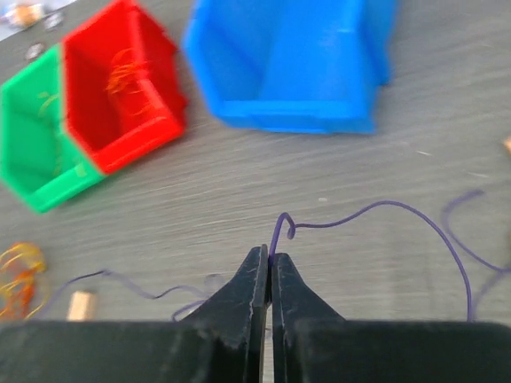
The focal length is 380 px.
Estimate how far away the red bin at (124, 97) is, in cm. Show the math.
True size ≈ 15.2 cm
Edges: (65, 113), (175, 53)
Size in pixels = √((175 - 65)² + (113 - 53)²) = 125 px
Distance = focal length · true size / size in pixels = 380 · 15.2 / 125 = 46.2 cm
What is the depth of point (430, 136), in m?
0.324
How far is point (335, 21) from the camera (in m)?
0.394
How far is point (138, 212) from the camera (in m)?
0.456
